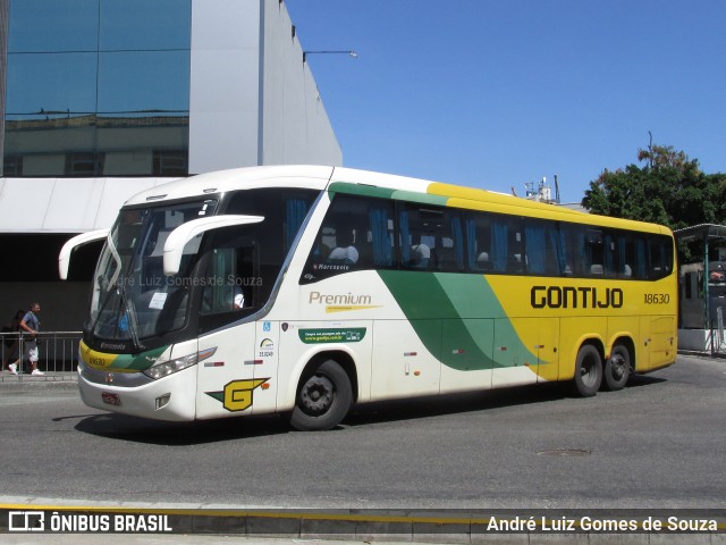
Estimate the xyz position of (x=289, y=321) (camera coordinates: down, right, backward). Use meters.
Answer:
(0.65, -0.96, -9.93)

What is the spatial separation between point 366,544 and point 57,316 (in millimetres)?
22158

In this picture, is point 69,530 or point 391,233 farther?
point 391,233

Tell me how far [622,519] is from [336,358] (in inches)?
213

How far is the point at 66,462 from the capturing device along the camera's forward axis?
27.1 feet

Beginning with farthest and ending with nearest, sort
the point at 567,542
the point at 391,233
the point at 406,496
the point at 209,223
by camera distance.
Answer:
the point at 391,233 > the point at 209,223 > the point at 406,496 > the point at 567,542

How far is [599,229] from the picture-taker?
15125mm

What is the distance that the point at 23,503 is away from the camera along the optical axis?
6.23 meters

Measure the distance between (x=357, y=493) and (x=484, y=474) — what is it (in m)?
1.54

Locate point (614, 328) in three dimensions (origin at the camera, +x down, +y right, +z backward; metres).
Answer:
(1.14, 5.08, -15.35)

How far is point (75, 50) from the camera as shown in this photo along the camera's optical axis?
21375mm

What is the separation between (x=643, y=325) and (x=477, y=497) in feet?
34.5

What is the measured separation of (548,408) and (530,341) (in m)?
1.23

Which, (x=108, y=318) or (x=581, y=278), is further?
(x=581, y=278)

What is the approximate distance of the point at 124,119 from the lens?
21.1m

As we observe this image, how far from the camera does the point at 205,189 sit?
31.9 ft

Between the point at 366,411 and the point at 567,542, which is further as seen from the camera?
the point at 366,411

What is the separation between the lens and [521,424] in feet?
37.4

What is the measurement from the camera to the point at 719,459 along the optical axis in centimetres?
866

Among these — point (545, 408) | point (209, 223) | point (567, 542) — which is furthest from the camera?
point (545, 408)

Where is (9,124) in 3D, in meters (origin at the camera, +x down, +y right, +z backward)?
(-4.15, -9.89, -21.27)

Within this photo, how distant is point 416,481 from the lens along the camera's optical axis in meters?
7.44

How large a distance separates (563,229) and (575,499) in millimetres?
8135
